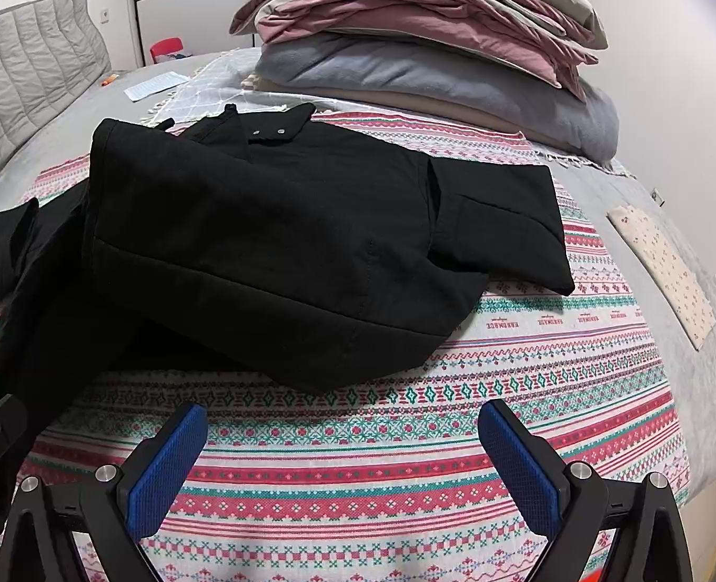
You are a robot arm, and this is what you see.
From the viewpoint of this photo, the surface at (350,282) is 7.4 inches away.
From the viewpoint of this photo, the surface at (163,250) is 5.3 inches away.
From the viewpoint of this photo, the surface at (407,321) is 8.7 inches away.
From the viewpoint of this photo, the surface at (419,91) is 21.9 inches away.
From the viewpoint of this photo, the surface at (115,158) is 4.1 inches away.
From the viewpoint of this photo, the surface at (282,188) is 6.1 inches away.
